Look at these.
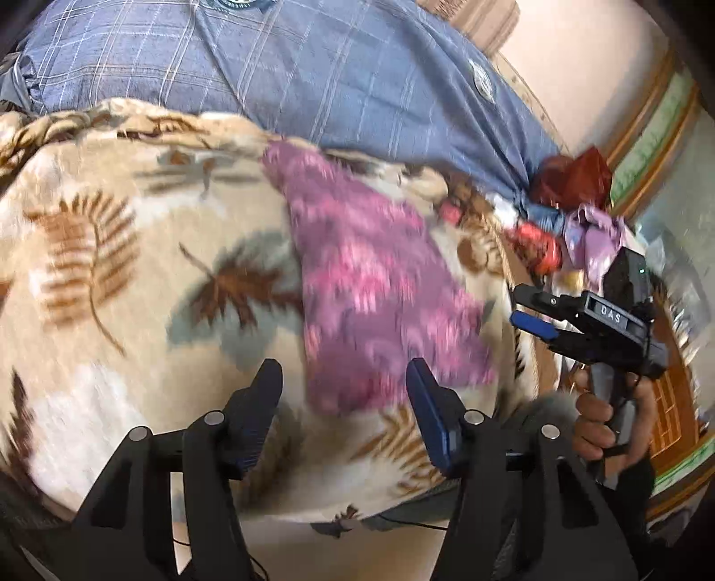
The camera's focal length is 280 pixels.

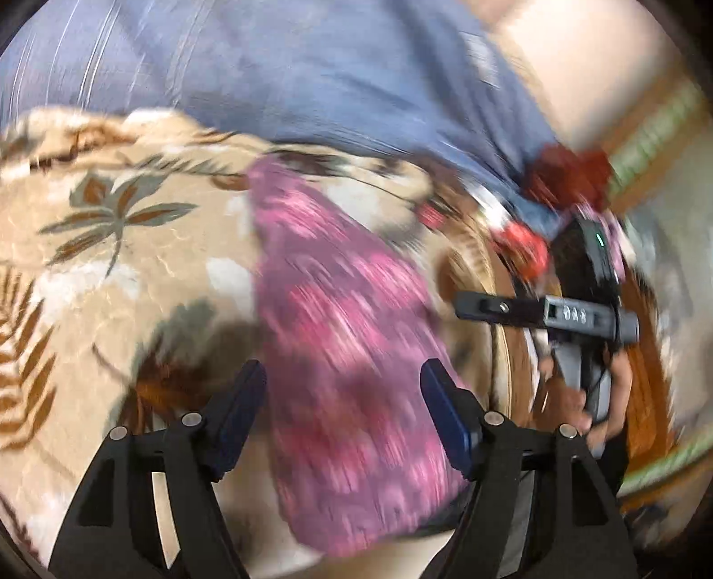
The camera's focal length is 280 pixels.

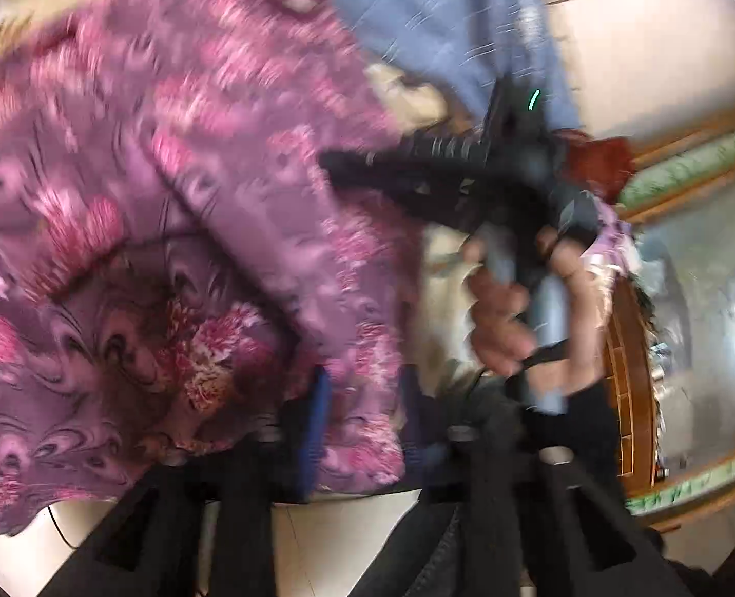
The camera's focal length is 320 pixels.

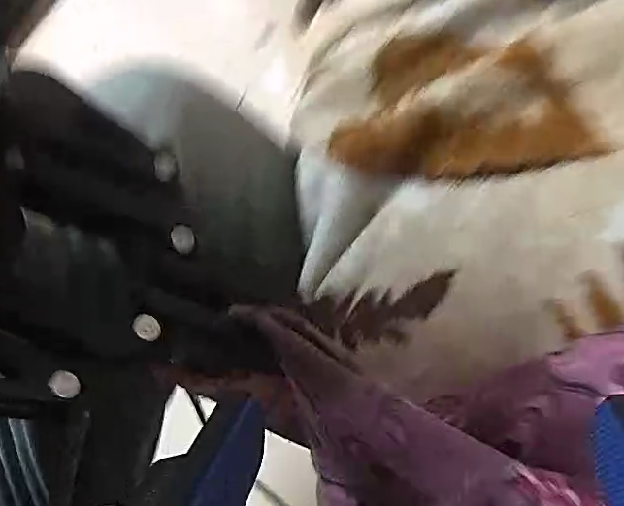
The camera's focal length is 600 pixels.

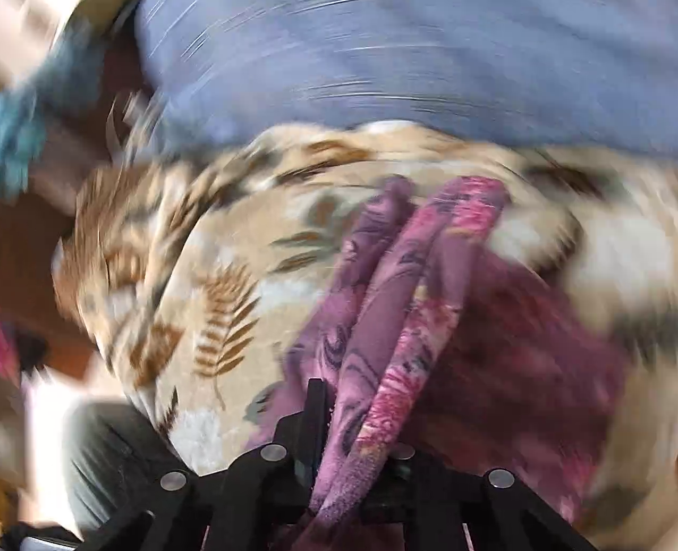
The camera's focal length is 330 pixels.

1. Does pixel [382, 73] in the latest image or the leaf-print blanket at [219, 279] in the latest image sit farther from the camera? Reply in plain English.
That's the leaf-print blanket at [219, 279] in the latest image.
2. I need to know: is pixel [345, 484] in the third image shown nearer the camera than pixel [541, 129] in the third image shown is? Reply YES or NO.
NO
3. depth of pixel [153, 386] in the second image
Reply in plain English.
Somewhere near 14.6 cm.
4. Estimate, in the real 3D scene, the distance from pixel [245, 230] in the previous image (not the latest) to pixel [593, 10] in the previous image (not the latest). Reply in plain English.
Straight line: 18.5 cm.
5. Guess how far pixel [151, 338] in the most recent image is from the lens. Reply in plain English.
Approximately 43.6 cm.
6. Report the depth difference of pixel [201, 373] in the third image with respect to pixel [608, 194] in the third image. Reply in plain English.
-53.4 cm.
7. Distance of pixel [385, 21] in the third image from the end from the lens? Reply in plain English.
34.5 cm.
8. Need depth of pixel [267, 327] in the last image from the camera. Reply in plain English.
The depth is 35.4 cm.
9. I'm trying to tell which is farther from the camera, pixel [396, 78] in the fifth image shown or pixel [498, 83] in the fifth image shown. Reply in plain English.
Pixel [396, 78] in the fifth image shown is further.
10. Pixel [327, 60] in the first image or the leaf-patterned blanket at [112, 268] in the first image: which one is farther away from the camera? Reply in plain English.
Farther: pixel [327, 60] in the first image
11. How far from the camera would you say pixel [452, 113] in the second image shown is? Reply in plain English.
Depth: 43.7 cm.
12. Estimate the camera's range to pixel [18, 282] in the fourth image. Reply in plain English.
It's about 14.0 cm away.
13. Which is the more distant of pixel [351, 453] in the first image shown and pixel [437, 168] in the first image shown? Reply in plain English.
My answer is pixel [437, 168] in the first image shown.
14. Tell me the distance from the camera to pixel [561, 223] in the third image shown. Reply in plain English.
Close to 13.9 cm.
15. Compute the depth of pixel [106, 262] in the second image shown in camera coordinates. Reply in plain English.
Roughly 15.4 cm.
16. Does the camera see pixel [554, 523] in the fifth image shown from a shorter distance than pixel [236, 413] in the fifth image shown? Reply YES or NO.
YES
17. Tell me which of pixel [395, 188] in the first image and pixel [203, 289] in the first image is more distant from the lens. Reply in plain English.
I think pixel [395, 188] in the first image.
